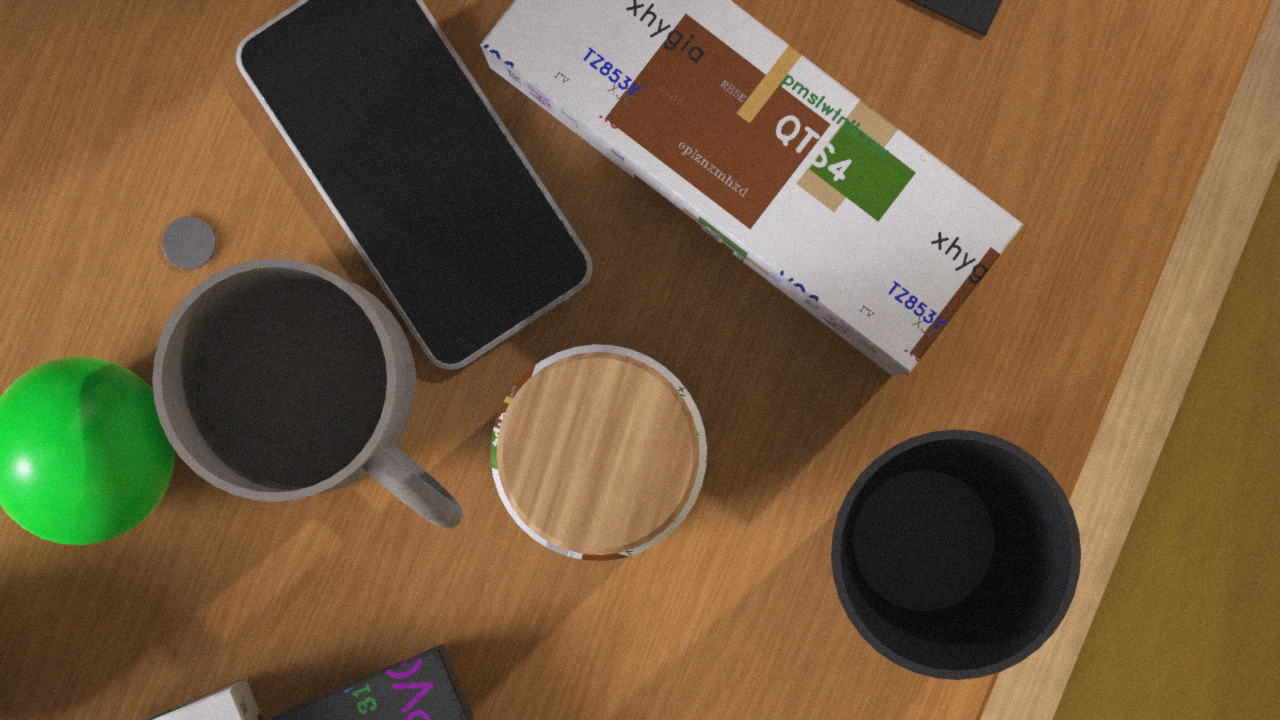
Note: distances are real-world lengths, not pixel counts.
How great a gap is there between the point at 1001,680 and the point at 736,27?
3.521ft

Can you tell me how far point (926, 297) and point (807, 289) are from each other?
0.134 feet

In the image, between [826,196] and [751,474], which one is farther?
[751,474]

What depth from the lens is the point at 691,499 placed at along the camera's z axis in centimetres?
92.6

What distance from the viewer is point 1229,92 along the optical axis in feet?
3.464

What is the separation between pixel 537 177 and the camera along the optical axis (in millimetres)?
1048

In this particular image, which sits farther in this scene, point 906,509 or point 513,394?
point 906,509

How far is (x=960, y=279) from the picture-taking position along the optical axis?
987 mm

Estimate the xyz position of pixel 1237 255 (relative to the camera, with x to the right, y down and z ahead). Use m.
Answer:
(0.413, -0.072, 1.991)

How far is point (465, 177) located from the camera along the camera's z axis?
3.434 ft

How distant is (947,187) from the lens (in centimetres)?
98.8

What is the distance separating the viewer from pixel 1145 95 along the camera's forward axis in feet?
3.464

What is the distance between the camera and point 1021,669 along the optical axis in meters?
1.986

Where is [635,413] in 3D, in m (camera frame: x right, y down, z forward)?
(-0.001, 0.017, 0.908)

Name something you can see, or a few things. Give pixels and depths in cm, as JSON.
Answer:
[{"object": "jar", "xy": [598, 452], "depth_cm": 90.8}, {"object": "cup", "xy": [956, 554], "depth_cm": 104.8}]

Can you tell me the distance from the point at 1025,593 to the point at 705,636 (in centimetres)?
12.8

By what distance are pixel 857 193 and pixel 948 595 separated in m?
0.159
